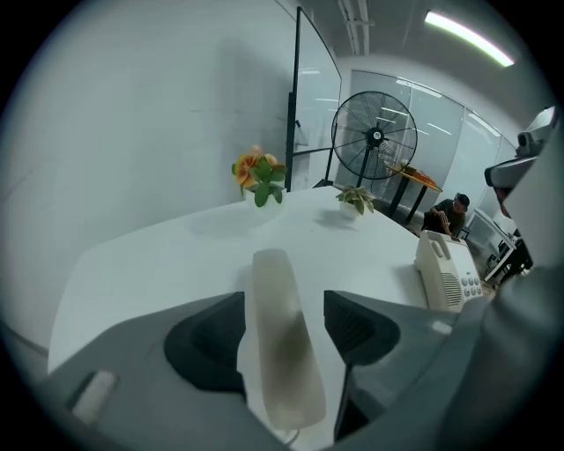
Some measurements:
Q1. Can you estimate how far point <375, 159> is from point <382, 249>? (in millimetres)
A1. About 1255 mm

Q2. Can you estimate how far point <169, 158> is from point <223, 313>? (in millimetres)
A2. About 632 mm

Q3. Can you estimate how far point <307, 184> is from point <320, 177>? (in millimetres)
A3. About 675 mm

